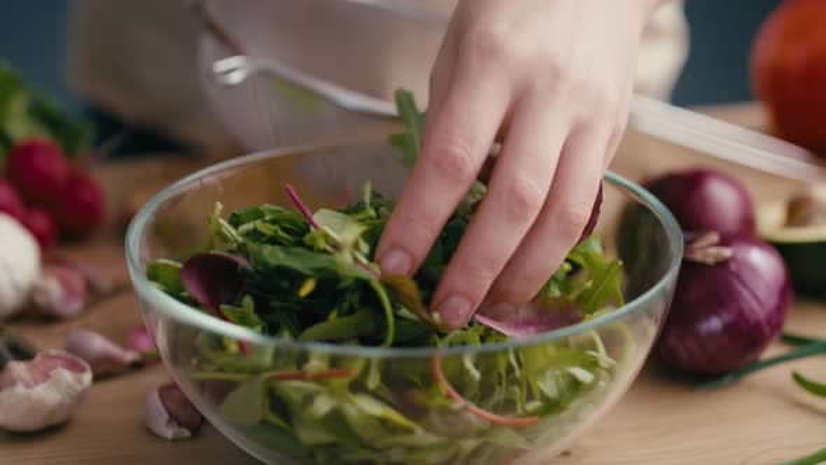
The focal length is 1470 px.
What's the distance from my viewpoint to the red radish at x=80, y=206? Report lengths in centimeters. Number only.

80.5

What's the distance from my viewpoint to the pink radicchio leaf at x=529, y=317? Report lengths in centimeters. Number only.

56.0

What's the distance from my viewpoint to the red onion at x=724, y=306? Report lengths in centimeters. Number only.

63.6

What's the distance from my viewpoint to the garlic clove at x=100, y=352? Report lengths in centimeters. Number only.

65.5

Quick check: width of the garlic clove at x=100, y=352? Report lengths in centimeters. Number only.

1.6

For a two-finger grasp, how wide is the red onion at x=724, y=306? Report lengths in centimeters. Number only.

6.6

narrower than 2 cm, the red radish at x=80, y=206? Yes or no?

No.

